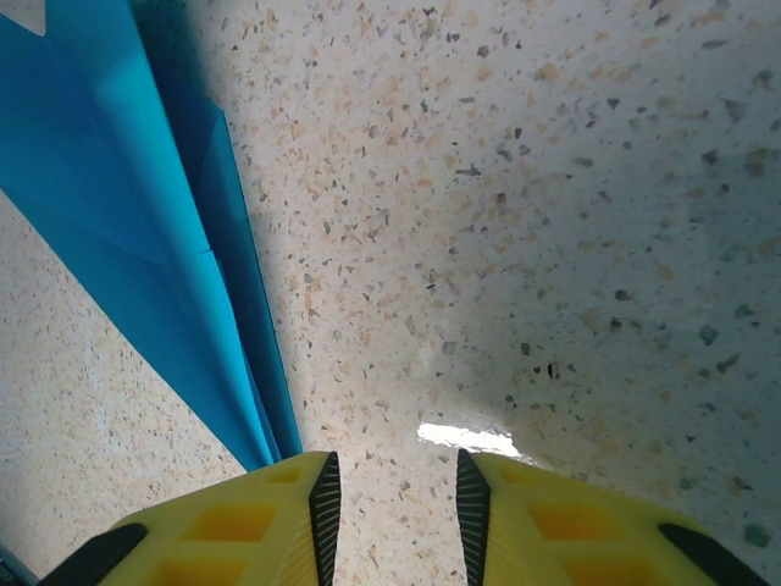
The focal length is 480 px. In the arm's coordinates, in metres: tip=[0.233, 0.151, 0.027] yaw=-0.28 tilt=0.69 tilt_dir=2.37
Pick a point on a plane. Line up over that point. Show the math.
Plane: at (110, 208)
Going straight down, the gripper lands at: (454, 435)
Offset right in the picture ≈ -0.113 m
Offset up in the picture ≈ 0.055 m
Picture right, in the arm's axes = (cos(yaw), sin(yaw)) = (cos(-0.28), sin(-0.28)) = (0.961, -0.276)
Picture up, in the arm's axes = (-sin(yaw), cos(yaw)) = (0.276, 0.961)
Move = offset right * picture right + offset up * picture up = -0.113 * (0.961, -0.276) + 0.055 * (0.276, 0.961) = (-0.093, 0.084) m
Target = tip + move = (0.233, 0.151) + (-0.093, 0.084) = (0.140, 0.235) m
Distance to move = sqrt((-0.093)^2 + 0.084^2) = 0.125 m
Lined up before the move (within 0.02 m)? 0.125 >= 0.02, so no
